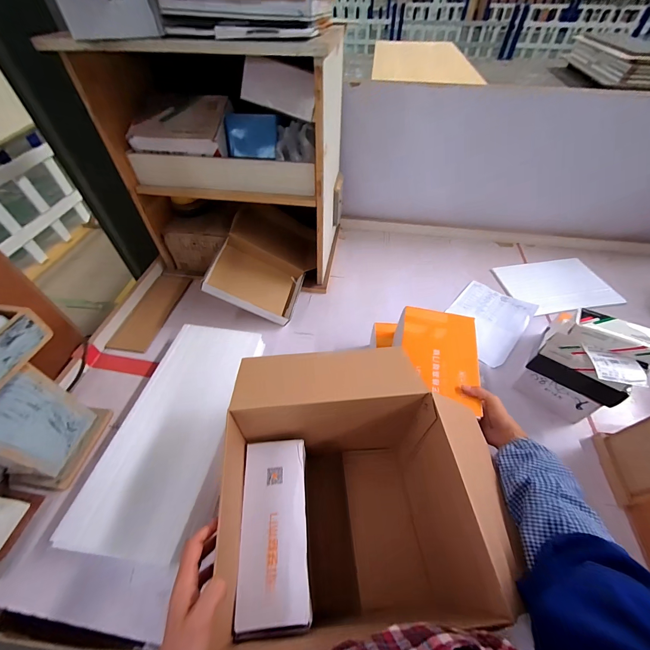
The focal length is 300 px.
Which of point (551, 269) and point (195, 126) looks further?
point (551, 269)

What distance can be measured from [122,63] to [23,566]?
103.2 cm

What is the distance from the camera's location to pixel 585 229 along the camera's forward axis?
1533mm

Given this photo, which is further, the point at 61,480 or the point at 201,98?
the point at 201,98

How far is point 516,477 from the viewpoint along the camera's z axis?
1.403 ft

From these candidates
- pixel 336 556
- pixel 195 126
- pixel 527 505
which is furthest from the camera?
pixel 195 126

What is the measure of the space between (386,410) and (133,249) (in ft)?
3.185

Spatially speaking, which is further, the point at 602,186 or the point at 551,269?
the point at 602,186

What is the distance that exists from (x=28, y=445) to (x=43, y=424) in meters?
0.040

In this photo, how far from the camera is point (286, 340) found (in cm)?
85.9

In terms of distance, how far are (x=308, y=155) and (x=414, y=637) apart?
2.720ft

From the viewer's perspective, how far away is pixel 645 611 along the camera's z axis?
0.248 meters

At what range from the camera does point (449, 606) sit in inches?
19.33

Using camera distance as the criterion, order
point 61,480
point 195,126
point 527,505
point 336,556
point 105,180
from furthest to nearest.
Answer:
point 105,180 → point 195,126 → point 61,480 → point 336,556 → point 527,505

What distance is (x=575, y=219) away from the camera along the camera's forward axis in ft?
5.166

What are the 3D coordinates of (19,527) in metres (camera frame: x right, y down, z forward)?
(-0.568, 0.376, 0.559)

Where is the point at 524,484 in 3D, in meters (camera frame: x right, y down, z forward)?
(0.275, 0.219, 0.414)

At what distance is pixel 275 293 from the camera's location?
0.961m

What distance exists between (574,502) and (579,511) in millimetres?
11

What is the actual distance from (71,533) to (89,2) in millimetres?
885

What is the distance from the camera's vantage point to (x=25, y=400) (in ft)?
1.739

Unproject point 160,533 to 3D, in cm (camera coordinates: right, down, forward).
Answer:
(-29.7, 37.6, 54.2)

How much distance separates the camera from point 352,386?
557mm
